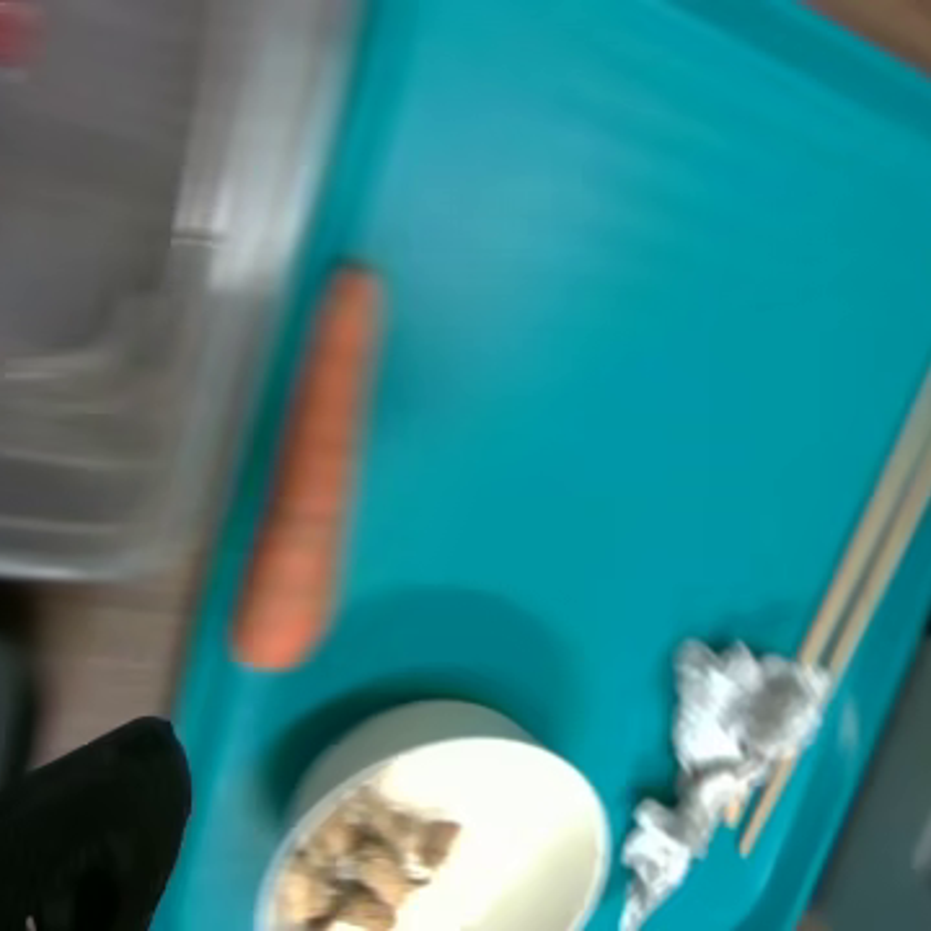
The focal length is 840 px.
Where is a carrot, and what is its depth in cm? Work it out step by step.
Pixel: (288, 598)
Edge pixels: (270, 668), (374, 279)
Apparent size = sqrt((374 - 270)**2 + (668 - 279)**2) = 403 px
Actual size ~ 12.3 cm
Distance from the camera = focal length * actual size / apparent size = 840 * 12.3 / 403 = 25.6 cm
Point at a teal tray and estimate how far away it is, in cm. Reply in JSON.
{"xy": [684, 218], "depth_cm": 29.8}
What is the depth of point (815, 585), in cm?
37.3
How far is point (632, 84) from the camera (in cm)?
27.8
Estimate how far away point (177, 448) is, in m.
0.256
